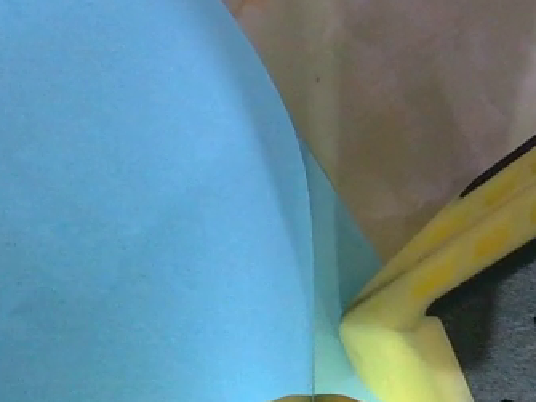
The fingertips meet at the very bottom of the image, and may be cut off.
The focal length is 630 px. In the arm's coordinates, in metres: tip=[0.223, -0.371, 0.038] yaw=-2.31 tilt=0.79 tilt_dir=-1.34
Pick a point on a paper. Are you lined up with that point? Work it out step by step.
Paper: at (55, 231)
Where the gripper would land, going straight down: (250, 366)
Gap right in the image ≈ -0.035 m
Gap up in the image ≈ 0.024 m
Image right, in the arm's axes = (cos(yaw), sin(yaw)) = (cos(-2.31), sin(-2.31)) = (-0.674, -0.739)
Image up, in the arm's axes = (-sin(yaw), cos(yaw)) = (0.739, -0.674)
Move = gap right * image right + gap up * image up = -0.035 * (-0.674, -0.739) + 0.024 * (0.739, -0.674) = (0.041, 0.010) m
New position = tip + move = (0.223, -0.371) + (0.041, 0.010) = (0.264, -0.361) m
Distance to move = sqrt(0.041^2 + 0.010^2) = 0.042 m
Lined up (within 0.02 m)? 0.042 >= 0.02, so no
